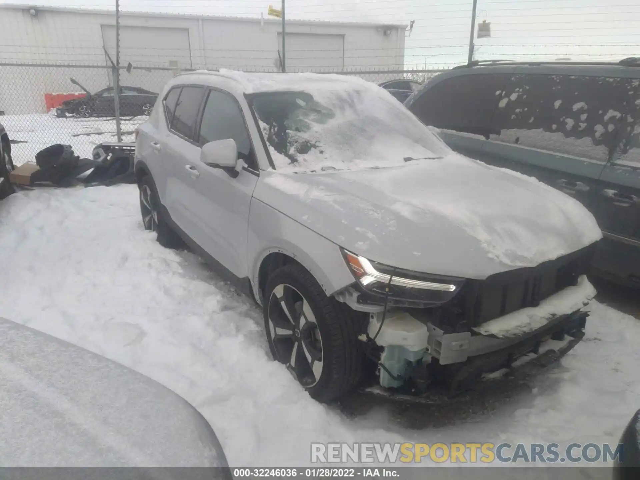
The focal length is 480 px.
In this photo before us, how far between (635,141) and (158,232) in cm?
425

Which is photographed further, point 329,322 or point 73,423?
point 329,322

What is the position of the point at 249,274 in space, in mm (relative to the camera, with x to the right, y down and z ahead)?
(-454, 223, 3082)

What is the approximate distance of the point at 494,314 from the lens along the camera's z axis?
7.46 feet

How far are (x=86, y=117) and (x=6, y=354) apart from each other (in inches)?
666

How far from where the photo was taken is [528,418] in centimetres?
264

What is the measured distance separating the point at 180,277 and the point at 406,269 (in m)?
2.66

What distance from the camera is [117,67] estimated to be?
8.56m

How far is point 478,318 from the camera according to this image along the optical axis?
2.21 m

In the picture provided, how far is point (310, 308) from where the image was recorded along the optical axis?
252cm

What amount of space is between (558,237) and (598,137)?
5.25ft

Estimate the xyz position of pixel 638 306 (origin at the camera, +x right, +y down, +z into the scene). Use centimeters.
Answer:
(262, 55, 392)

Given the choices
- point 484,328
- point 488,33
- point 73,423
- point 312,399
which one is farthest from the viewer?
point 488,33

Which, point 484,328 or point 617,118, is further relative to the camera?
point 617,118

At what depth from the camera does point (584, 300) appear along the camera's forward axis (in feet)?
8.54

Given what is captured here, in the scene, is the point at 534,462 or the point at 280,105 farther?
the point at 280,105

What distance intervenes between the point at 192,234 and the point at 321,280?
190 centimetres

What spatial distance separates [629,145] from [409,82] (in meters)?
12.7

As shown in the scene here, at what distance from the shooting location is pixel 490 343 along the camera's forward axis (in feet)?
7.52

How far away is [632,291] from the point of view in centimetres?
414

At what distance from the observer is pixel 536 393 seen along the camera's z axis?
283cm

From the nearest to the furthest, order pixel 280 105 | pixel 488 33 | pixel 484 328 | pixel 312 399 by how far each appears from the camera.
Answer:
pixel 484 328 → pixel 312 399 → pixel 280 105 → pixel 488 33

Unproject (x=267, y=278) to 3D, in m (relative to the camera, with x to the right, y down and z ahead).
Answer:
(-0.32, 0.23, 2.92)
